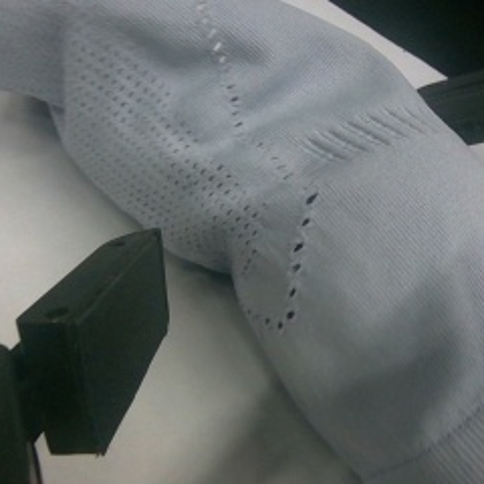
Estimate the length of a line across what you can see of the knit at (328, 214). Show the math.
Actual size ≈ 9.6 cm
Edge pixels: (240, 301), (432, 113)
Size in pixels = sqrt((432 - 240)^2 + (301 - 113)^2) = 269 px
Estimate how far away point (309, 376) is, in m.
0.142
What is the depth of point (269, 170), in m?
0.151
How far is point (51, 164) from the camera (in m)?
0.192
